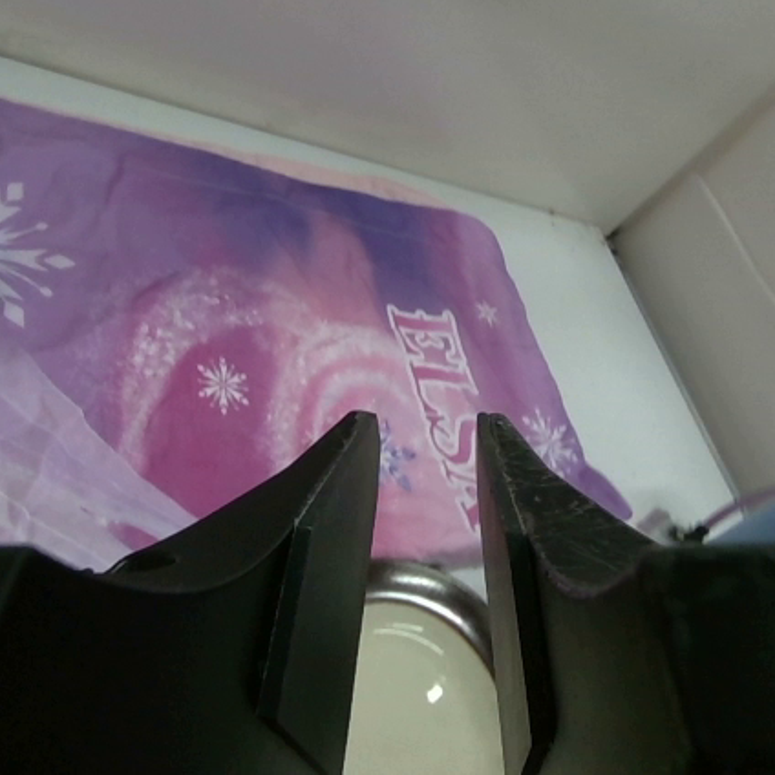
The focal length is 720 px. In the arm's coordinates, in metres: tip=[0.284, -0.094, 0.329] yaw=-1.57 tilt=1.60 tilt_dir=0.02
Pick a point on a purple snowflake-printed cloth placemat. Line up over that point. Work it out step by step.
Purple snowflake-printed cloth placemat: pixel (130, 318)
Going straight down, the gripper lands at: (72, 732)
Offset right in the picture ≈ -0.046 m (as if seen from straight overhead; perspective puts the point's pixel right of the landing spot)
Offset up in the picture ≈ 0.253 m
Picture right, in the arm's axes = (cos(yaw), sin(yaw)) = (cos(-1.57), sin(-1.57)) = (0.001, -1.000)
Picture up, in the arm's axes = (-sin(yaw), cos(yaw)) = (1.000, 0.001)
Move = offset right * picture right + offset up * picture up = -0.046 * (0.001, -1.000) + 0.253 * (1.000, 0.001) = (0.253, 0.046) m
Goal = tip + move = (0.284, -0.094) + (0.253, 0.046) = (0.537, -0.048) m
Distance to move = sqrt(0.253^2 + 0.046^2) = 0.257 m
Already lined up (within 0.02 m)? 0.257 >= 0.02, so no
